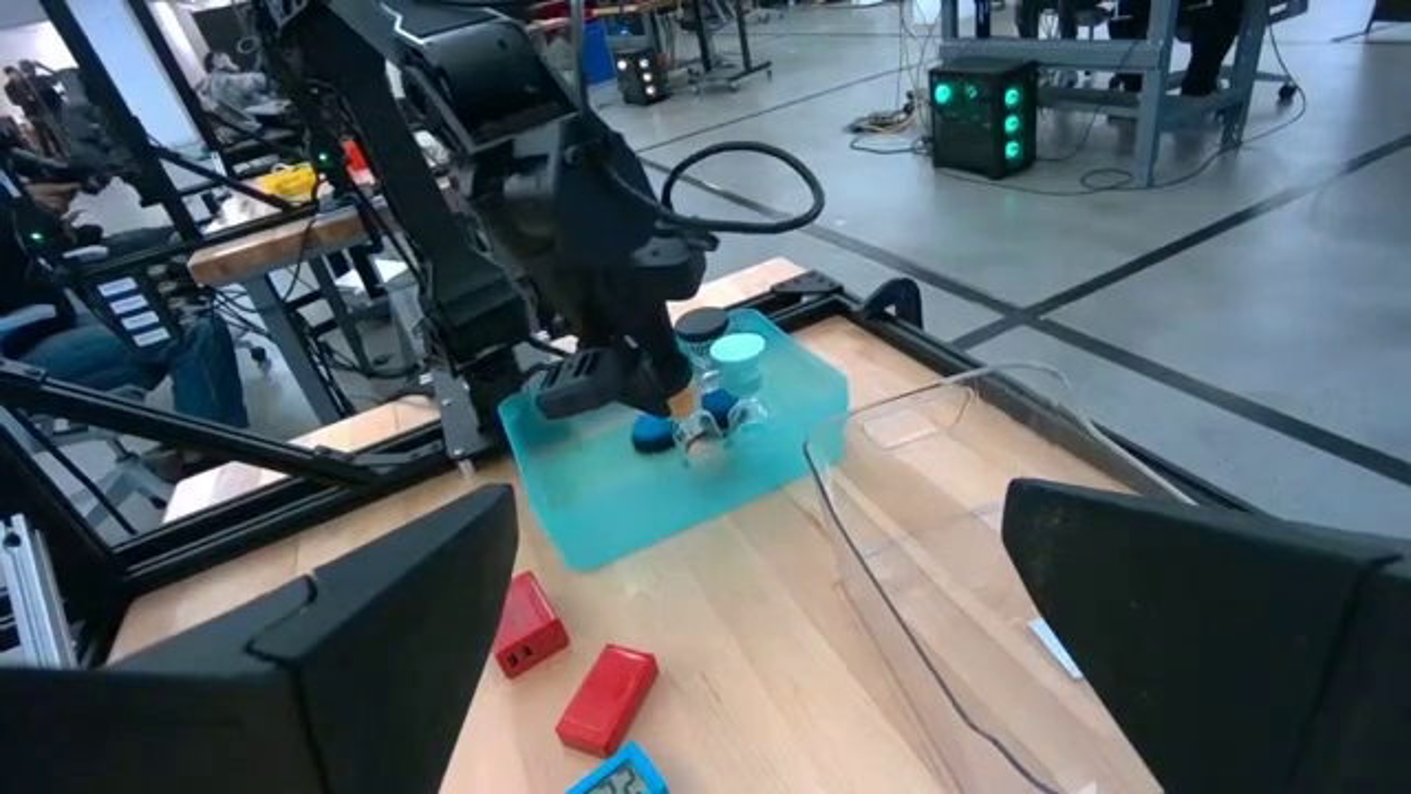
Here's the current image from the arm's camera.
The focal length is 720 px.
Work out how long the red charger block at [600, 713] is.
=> 61 mm
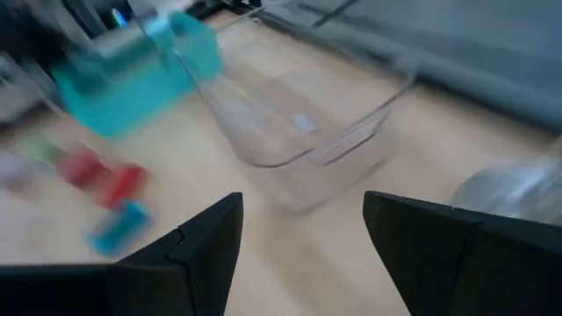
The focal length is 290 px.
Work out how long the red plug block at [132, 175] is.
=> 63 mm
